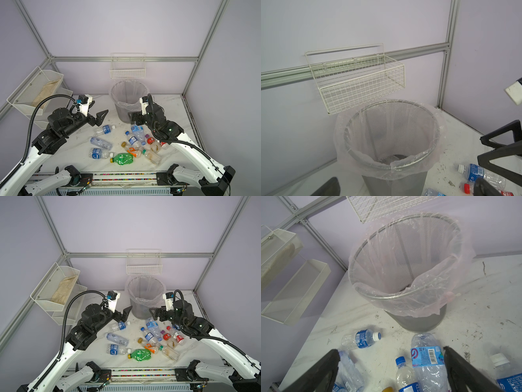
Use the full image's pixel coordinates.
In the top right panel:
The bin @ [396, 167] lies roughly 0.19 metres from the fingertips.
